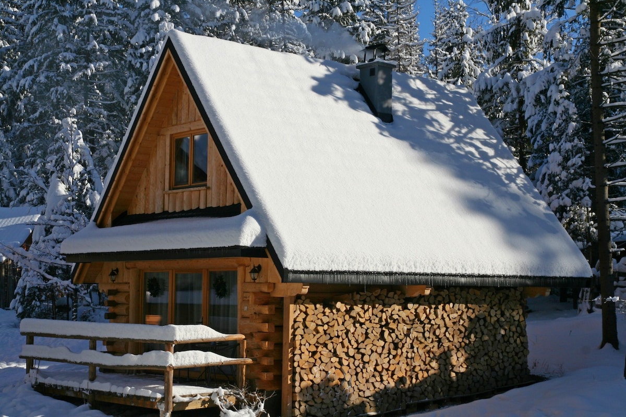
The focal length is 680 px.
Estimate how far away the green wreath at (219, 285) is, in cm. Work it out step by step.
Edge pixels: (216, 275), (223, 297)
True size ≈ 37.7 cm
Size in pixels = √((223 - 216)² + (297 - 275)²) = 23 px
Distance from the camera = focal length × true size / size in pixels = 680 × 37.7 / 23 = 1114.6 cm
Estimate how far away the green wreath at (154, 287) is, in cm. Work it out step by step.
Edge pixels: (154, 276), (154, 297)
True size ≈ 37.1 cm
Size in pixels = 297 - 276 = 21 px
Distance from the camera = focal length × true size / size in pixels = 680 × 37.1 / 21 = 1201.3 cm
